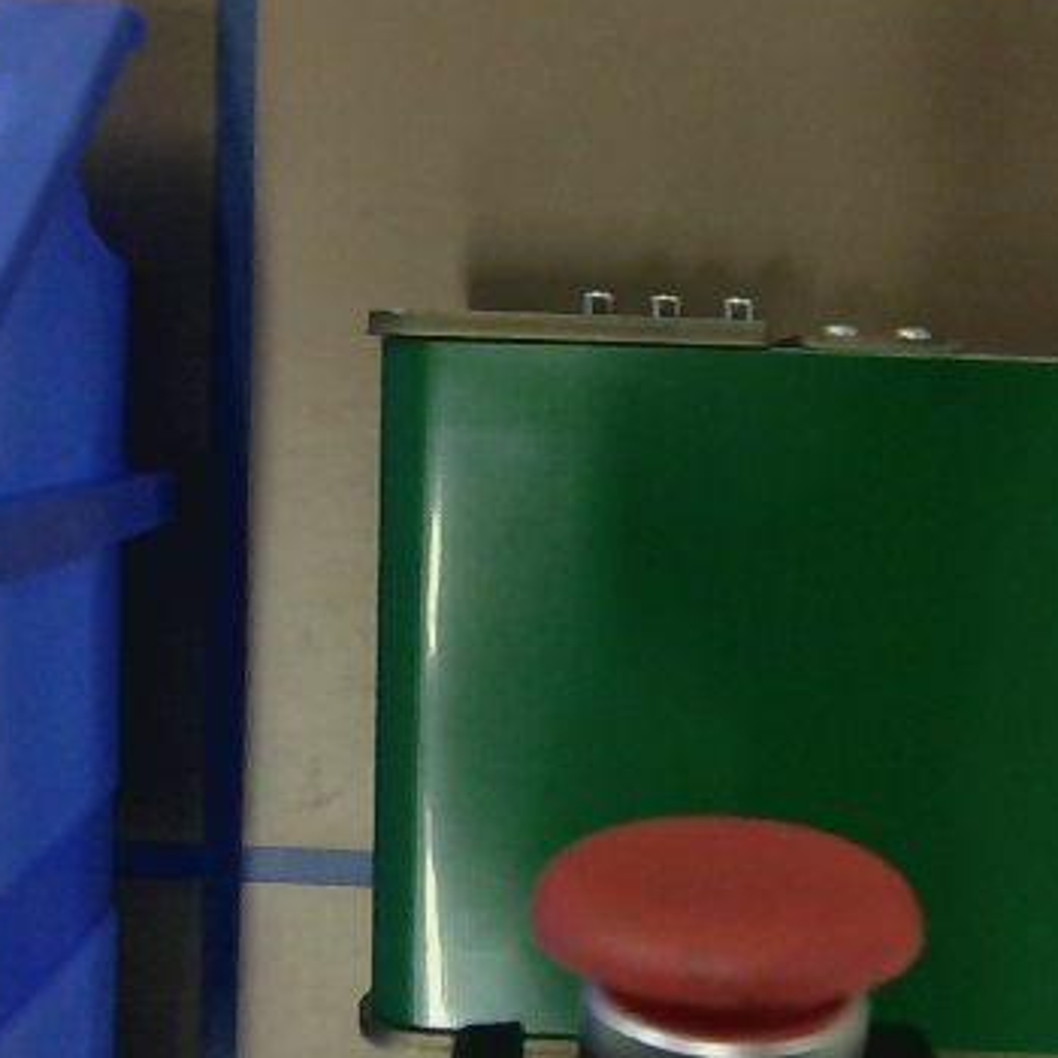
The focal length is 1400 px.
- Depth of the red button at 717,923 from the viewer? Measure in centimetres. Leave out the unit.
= 13.5
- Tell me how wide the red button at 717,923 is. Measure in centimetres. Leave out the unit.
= 3.8
